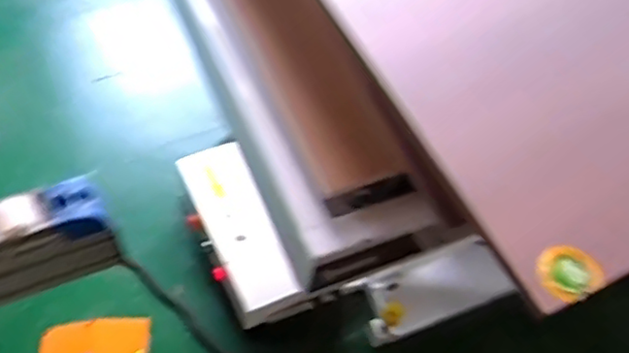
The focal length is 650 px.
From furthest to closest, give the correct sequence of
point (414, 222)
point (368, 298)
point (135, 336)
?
point (368, 298)
point (135, 336)
point (414, 222)

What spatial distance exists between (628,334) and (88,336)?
3.918 ft

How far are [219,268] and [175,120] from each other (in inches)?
18.30

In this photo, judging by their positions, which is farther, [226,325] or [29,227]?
[226,325]

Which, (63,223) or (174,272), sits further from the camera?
(174,272)

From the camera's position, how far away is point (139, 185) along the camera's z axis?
61.33 inches

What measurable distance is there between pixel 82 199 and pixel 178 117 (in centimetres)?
114.7

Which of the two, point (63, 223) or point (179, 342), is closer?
point (63, 223)

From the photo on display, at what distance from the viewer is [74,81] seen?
191.3cm

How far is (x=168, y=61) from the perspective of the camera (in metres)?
1.784

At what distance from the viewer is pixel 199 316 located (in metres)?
1.356

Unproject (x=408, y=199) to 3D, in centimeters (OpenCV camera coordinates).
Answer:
(10.9, 2.7, 75.5)

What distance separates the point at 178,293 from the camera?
1.380 m

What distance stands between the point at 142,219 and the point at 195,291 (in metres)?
0.242

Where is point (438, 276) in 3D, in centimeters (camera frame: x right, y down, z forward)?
(26.7, 21.7, 139.9)

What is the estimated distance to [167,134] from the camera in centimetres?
162.2

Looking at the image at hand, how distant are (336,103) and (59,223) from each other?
1.480ft

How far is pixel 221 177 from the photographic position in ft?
4.557

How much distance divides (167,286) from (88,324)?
19.5cm

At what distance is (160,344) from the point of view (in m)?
1.322

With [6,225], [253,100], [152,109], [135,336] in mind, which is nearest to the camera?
[6,225]

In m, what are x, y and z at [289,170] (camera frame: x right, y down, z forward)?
(-0.030, -0.008, 0.787)

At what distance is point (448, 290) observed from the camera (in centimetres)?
139.2
